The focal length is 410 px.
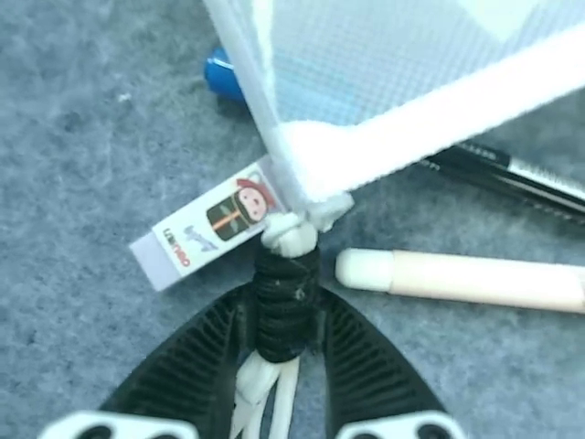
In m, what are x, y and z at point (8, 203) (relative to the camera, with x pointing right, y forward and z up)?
(-0.092, 0.129, 0.005)

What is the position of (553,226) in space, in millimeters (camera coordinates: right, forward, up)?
(69, 113, -2)

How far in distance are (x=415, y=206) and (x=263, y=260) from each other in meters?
0.046

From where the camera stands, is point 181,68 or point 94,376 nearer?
point 181,68

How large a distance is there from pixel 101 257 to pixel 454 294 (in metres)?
0.106

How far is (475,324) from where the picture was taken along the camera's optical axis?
120mm

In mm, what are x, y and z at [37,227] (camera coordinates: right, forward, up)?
(-83, 130, -2)

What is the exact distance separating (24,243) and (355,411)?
11.5 cm

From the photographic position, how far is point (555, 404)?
0.122 metres

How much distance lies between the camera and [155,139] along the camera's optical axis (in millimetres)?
121

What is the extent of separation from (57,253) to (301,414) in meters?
0.092

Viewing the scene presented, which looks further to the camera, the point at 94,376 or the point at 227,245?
the point at 94,376

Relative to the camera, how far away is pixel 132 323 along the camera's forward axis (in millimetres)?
132

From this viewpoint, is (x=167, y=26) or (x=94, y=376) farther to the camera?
(x=94, y=376)

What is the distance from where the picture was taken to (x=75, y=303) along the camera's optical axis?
0.133 meters

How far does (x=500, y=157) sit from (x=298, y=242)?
5.5 centimetres

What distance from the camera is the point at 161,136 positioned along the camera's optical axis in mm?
121

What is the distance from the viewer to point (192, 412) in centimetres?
7.9

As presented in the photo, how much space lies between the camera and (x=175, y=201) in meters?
0.124

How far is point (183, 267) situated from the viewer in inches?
4.39

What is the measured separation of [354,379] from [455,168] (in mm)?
58
